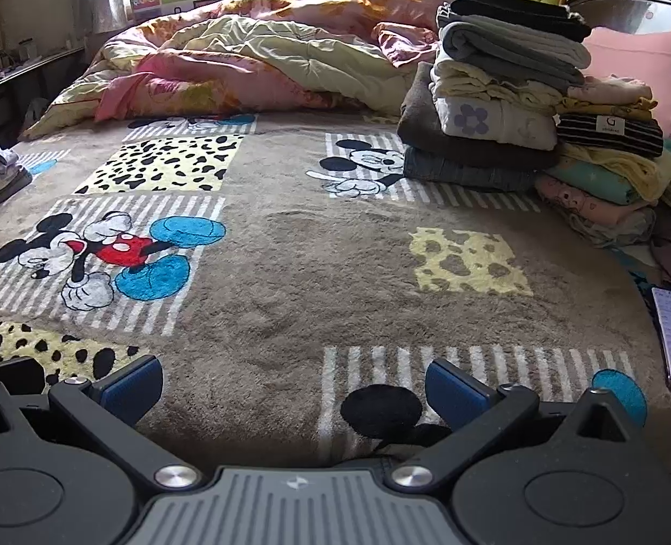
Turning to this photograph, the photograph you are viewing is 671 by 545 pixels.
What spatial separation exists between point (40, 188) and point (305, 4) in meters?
0.886

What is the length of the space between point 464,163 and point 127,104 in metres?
0.926

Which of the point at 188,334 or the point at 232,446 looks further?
the point at 188,334

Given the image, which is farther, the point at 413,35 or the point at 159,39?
the point at 159,39

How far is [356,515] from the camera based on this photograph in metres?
0.050

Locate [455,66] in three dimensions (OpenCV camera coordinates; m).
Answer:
(0.187, -0.306, 0.529)

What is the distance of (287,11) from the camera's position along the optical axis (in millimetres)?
1005

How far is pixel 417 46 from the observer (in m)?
0.873

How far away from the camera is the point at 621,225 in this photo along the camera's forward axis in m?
0.495

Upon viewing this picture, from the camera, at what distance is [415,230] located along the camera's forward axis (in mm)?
536

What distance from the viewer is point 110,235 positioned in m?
0.519

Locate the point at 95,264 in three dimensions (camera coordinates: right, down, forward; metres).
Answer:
(-0.319, -0.010, 0.468)

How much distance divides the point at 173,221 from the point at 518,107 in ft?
1.835

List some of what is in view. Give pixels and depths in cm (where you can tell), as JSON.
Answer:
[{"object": "blanket", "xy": [300, 252], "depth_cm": 49.7}, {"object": "headboard", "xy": [651, 4]}]

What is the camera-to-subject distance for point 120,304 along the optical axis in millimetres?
415

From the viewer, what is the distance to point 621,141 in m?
0.455

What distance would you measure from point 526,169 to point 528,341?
340 millimetres

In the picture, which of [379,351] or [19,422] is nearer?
[19,422]
